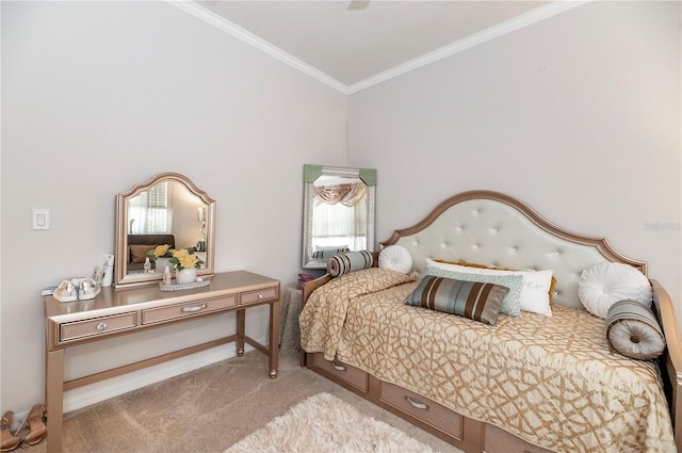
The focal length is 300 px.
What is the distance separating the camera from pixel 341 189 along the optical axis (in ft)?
9.98

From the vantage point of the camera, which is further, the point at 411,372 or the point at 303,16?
the point at 303,16

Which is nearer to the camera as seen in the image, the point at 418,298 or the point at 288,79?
the point at 418,298

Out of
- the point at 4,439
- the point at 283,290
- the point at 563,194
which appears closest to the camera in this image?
the point at 4,439

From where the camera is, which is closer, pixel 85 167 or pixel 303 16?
pixel 85 167

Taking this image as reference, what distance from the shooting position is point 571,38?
2.05 metres

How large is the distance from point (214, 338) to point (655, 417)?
2530 millimetres

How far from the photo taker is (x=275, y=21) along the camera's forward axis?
232cm

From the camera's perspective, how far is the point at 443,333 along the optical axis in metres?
1.60

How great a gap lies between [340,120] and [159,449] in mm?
3062

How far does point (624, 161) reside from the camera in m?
1.88

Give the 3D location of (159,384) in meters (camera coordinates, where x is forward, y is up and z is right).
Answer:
(2.07, -1.08, -1.25)

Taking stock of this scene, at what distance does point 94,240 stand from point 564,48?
3.30 meters

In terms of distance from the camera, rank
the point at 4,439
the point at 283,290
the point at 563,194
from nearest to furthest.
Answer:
the point at 4,439
the point at 563,194
the point at 283,290

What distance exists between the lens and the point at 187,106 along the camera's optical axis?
2184 mm

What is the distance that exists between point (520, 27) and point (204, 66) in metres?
2.37

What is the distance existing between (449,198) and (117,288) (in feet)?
8.13

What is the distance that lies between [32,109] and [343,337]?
221cm

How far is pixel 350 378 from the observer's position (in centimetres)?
205

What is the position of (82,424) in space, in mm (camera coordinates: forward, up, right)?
(1658, -1086, -1416)

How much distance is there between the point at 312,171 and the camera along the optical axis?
2.91 meters

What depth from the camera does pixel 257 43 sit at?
2557mm

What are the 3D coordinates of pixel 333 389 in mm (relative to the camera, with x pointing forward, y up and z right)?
(2062, -1111, -54)
